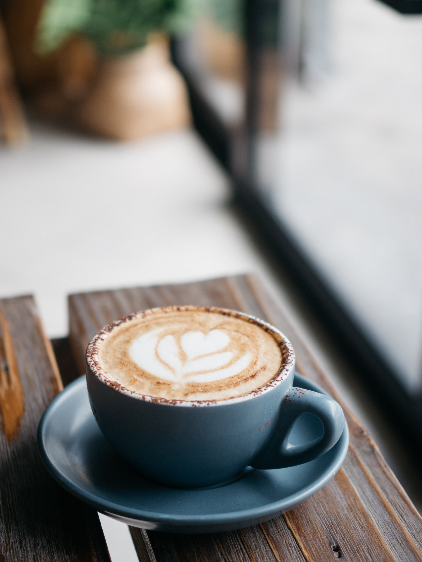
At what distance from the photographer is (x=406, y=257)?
1504mm

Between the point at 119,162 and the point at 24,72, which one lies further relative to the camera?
the point at 24,72

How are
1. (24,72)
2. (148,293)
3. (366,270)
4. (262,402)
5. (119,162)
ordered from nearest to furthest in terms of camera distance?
(262,402), (148,293), (366,270), (119,162), (24,72)

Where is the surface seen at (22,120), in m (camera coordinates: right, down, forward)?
(-0.68, -0.58, 2.77)

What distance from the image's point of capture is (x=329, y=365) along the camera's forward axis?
148cm

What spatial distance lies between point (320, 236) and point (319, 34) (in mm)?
457

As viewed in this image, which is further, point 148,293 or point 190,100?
point 190,100

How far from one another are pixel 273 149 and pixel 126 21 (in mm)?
800

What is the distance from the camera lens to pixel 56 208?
6.99 ft

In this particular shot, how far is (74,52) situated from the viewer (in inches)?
117

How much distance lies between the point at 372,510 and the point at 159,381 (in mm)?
165

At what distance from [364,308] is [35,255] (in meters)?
0.82

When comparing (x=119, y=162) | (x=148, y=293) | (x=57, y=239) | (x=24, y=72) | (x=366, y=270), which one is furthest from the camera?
(x=24, y=72)

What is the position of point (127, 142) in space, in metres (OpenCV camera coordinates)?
(-0.28, -0.46, 2.57)

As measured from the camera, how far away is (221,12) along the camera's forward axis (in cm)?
240

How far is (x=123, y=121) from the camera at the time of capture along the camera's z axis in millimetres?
2555

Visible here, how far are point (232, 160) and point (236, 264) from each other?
1.53 ft

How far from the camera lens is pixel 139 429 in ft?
1.55

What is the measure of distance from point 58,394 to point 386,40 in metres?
1.10

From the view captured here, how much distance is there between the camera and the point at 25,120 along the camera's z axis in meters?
2.77

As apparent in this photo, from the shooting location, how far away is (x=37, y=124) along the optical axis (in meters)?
2.73

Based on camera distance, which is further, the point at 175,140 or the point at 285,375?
the point at 175,140

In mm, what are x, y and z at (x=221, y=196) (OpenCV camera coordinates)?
(29, -243, 2224)
